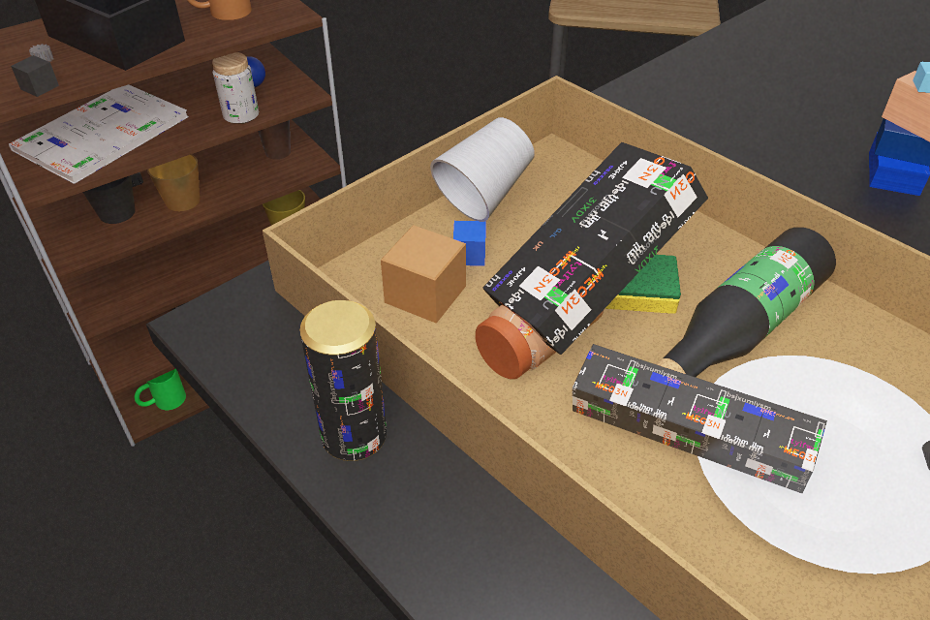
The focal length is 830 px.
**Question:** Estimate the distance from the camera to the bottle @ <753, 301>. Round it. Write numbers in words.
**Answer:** twenty-eight inches

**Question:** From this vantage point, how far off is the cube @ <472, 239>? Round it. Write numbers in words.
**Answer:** thirty-two inches

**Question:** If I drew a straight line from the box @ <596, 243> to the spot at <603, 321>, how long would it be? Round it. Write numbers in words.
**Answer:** five inches

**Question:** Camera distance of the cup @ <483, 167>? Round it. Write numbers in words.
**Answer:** thirty-one inches

